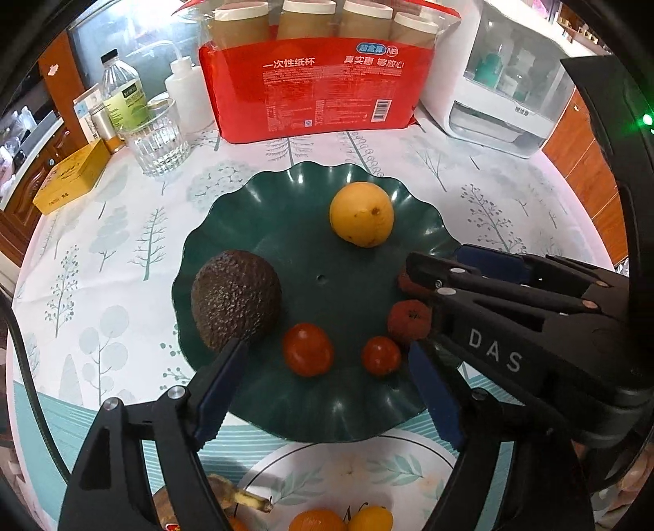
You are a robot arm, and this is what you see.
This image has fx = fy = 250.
Q1. How far should the jaws open to grab the smooth red fruit seen at (307, 347)? Use millimeters.
A1. 32 millimetres

Q2. Range to the avocado? Use millimeters.
A2. 143 millimetres

